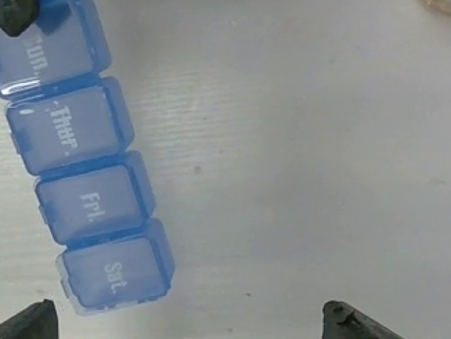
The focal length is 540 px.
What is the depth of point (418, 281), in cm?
27.9
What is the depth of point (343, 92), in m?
0.28
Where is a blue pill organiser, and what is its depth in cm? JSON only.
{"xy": [72, 130], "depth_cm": 18.5}
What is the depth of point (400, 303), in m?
0.28
